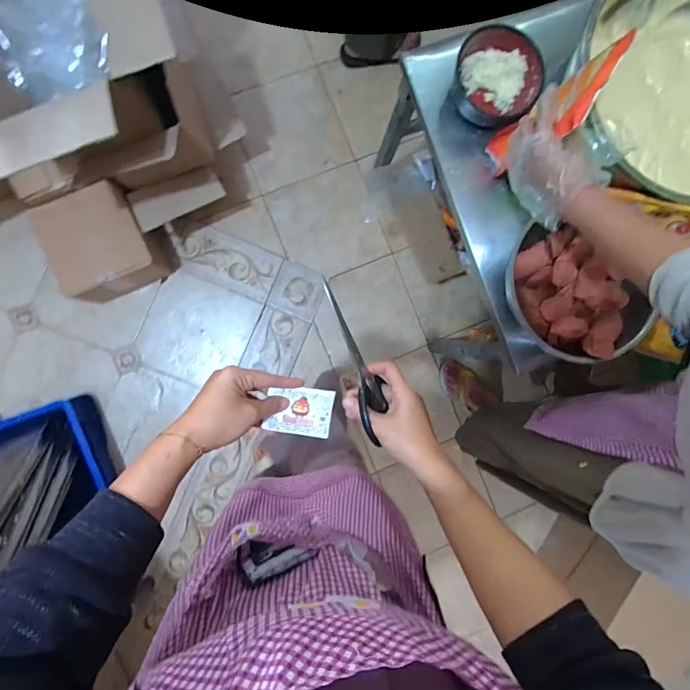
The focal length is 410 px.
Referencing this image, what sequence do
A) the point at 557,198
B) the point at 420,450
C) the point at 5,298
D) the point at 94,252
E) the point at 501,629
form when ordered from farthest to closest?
the point at 5,298
the point at 94,252
the point at 557,198
the point at 420,450
the point at 501,629

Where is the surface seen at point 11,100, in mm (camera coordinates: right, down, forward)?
(-598, -439, 737)

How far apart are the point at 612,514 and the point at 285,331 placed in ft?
3.025

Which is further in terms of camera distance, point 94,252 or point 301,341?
point 301,341

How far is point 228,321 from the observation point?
123.3 centimetres

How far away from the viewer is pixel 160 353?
121.1cm

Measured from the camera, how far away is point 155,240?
3.675 ft

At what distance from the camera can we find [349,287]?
1.306 m

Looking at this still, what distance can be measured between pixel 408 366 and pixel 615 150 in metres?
0.848

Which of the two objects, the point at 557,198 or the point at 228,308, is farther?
the point at 228,308

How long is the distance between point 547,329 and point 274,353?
2.574 feet

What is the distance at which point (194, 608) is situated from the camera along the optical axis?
40.3 cm

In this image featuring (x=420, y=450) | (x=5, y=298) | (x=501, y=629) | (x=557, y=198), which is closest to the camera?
(x=501, y=629)

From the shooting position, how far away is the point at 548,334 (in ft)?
2.270

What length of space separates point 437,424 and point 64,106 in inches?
46.05

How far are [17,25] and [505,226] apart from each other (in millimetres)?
902

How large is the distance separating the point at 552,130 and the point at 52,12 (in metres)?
0.861

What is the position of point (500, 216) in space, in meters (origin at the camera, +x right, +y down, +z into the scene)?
(0.276, -0.229, 0.729)

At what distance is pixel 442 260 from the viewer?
3.299 ft

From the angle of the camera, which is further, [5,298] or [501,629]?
[5,298]

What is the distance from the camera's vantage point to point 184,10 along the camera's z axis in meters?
1.204

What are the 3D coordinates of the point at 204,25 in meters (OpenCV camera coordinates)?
(-0.431, -0.977, 1.257)

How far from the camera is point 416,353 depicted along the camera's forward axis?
4.334 ft
